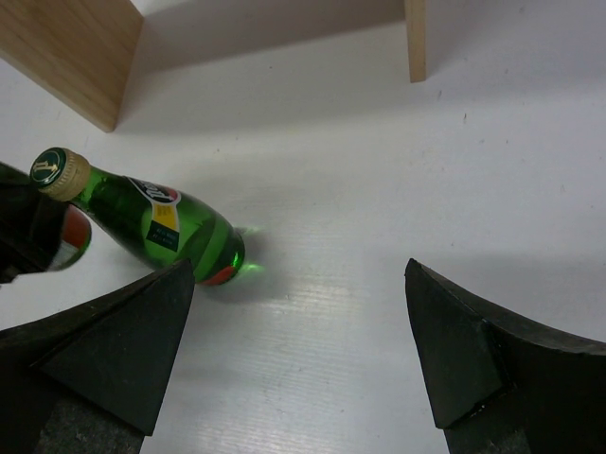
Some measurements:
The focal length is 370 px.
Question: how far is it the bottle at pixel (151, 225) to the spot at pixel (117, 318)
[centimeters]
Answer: approx 16.8cm

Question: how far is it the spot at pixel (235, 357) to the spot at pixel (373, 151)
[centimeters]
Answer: approx 22.8cm

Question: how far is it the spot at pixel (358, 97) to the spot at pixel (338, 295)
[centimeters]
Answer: approx 20.4cm

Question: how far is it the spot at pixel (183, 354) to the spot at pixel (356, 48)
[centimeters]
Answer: approx 36.1cm

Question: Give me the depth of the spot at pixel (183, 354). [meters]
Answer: Approximately 0.342m.

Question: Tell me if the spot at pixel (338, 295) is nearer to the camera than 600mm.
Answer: Yes

